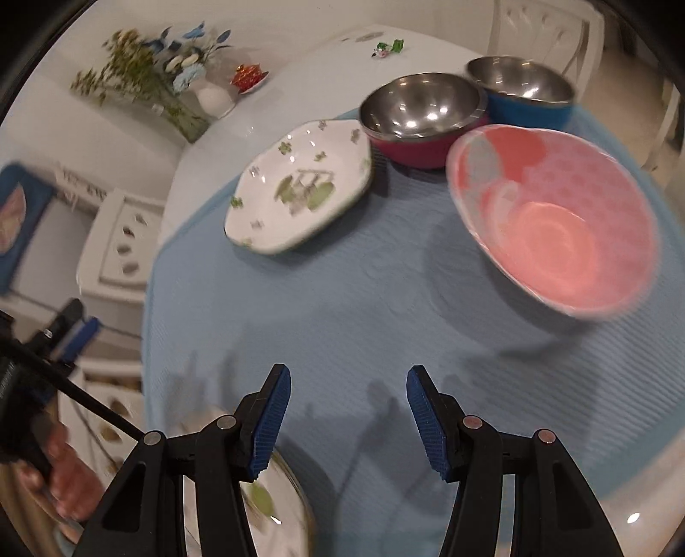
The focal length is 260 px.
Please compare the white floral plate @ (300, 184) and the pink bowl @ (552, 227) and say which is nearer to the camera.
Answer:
The pink bowl
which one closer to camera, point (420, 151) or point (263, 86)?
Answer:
Point (420, 151)
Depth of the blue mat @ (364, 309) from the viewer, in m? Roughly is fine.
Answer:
Around 0.21 meters
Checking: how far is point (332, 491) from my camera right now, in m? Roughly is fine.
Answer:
Around 0.18 meters
